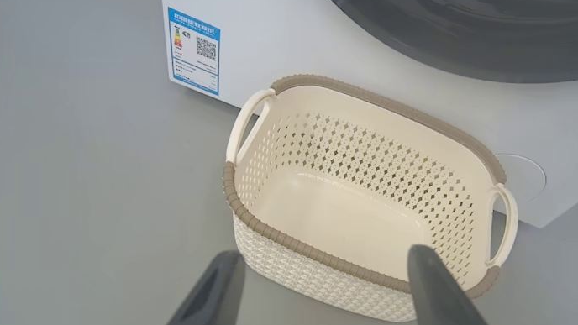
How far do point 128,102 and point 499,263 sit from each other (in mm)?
492

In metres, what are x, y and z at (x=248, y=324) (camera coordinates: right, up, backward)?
(-0.042, -0.170, -0.425)

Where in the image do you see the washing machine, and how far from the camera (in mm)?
(237, 4), 456 mm

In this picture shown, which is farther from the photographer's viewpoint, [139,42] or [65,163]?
[139,42]

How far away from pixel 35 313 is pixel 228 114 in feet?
1.060

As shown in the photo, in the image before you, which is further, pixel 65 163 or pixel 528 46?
pixel 65 163

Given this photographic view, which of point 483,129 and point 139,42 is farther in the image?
point 139,42

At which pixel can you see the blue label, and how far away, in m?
(193, 50), 0.528 m

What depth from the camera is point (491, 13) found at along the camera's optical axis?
13.33 inches

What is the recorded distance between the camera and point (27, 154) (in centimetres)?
50.2

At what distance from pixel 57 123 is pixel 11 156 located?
6.5cm

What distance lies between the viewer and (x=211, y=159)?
21.45 inches

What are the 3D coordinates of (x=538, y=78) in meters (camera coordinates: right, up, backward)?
(0.225, 0.077, -0.353)

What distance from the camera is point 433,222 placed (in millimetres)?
521

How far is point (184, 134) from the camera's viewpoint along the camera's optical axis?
1.843ft

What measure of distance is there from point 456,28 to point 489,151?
161 mm

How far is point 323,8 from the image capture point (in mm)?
424

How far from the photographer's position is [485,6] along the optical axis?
1.115 feet

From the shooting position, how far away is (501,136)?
45.8cm
